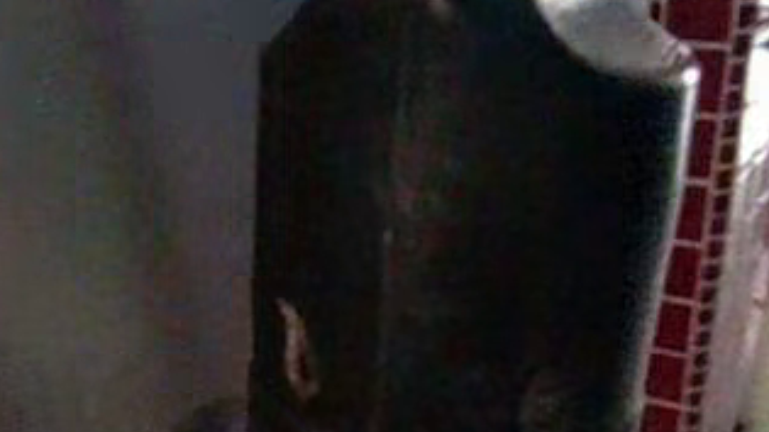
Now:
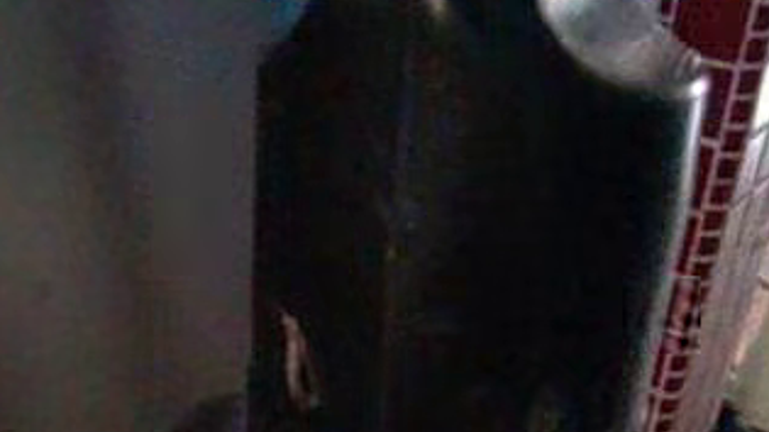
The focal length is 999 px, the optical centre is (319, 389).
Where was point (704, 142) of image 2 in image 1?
[698, 180]
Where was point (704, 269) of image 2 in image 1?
[710, 294]
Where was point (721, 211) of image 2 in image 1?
[719, 240]
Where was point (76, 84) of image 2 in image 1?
[150, 190]
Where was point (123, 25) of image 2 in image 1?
[184, 135]
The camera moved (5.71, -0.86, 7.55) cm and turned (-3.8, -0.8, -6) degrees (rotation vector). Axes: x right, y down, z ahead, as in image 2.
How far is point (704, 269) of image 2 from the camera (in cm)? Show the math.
Match in image 1: (710, 294)
Lens distortion: small
With the camera's turn undone = (710, 294) rotated by (3.8, 0.8, 6) degrees = (740, 269)
Disparity in x = 740 − 704 = 36 px
Pixels from centre = 740 − 319 = 421 px
Depth = (focal length × move right − pixels from centre × move ahead) ÷ disparity = (999 × 5.71 − 421 × 7.55) ÷ 36 = (5704.29 − 3178.55) ÷ 36 = 2525.74 ÷ 36 = 70.2 cm
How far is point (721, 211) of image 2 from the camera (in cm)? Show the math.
Match in image 1: (719, 240)
Lens distortion: small
With the camera's turn undone = (719, 240) rotated by (3.8, 0.8, 6) degrees = (757, 215)
Disparity in x = 757 − 721 = 36 px
Pixels from centre = 757 − 319 = 438 px
Depth = (focal length × move right − pixels from centre × move ahead) ÷ disparity = (999 × 5.71 − 438 × 7.55) ÷ 36 = (5704.29 − 3306.9) ÷ 36 = 2397.39 ÷ 36 = 66.6 cm
